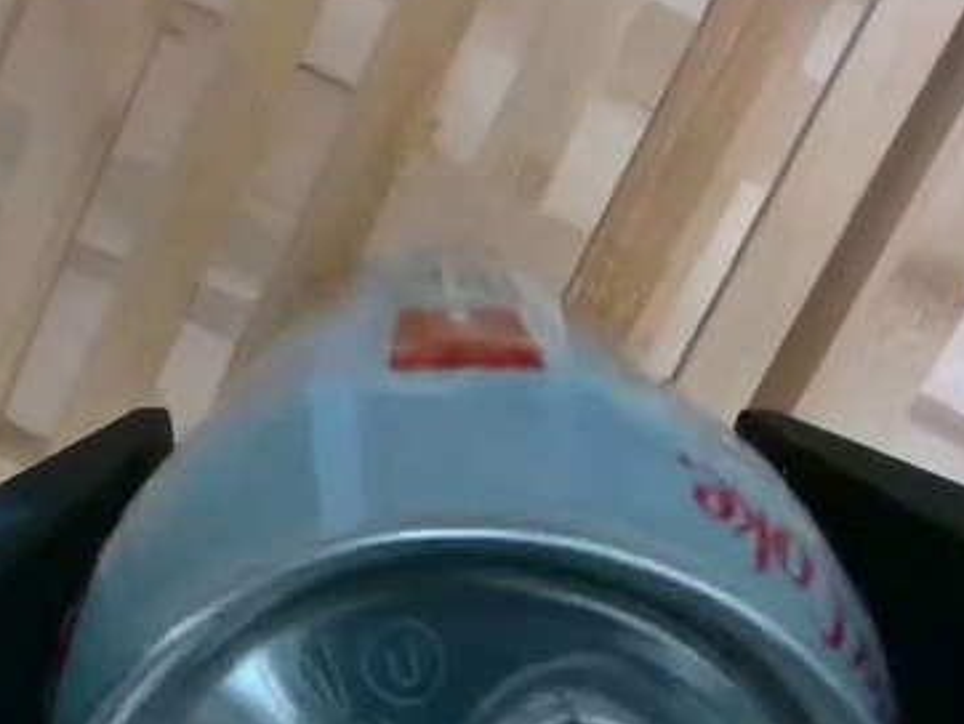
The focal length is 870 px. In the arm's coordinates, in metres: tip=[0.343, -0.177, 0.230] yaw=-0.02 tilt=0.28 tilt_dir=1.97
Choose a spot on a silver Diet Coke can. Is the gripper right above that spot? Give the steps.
Silver Diet Coke can: pixel (478, 541)
Going straight down, the gripper lands at: (478, 452)
Error right in the image ≈ 0.001 m
Error up in the image ≈ 0.007 m, ignoring height (the point only appears below the landing spot because of the viewpoint)
Image right, in the arm's axes = (cos(yaw), sin(yaw)) = (cos(-0.02), sin(-0.02)) = (1.000, -0.020)
Image up, in the arm's axes = (-sin(yaw), cos(yaw)) = (0.020, 1.000)
Move = error right * image right + error up * image up = 0.001 * (1.000, -0.020) + 0.007 * (0.020, 1.000) = (0.001, 0.007) m
Goal = tip + move = (0.343, -0.177) + (0.001, 0.007) = (0.344, -0.170) m
Distance to move = sqrt(0.001^2 + 0.007^2) = 0.007 m
Lined up (within 0.02 m)? 0.007 < 0.02, so yes
